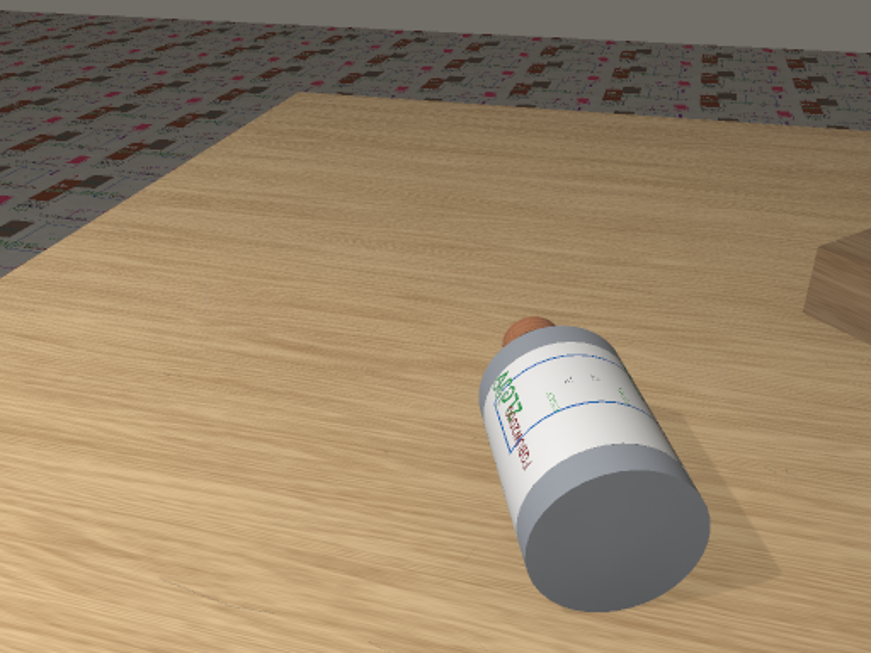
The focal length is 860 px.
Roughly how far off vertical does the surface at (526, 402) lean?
48 deg

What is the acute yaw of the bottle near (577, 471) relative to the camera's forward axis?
7 deg

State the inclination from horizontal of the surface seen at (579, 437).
19 deg

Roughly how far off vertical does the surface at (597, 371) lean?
76 deg

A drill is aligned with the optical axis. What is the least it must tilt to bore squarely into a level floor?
60 deg

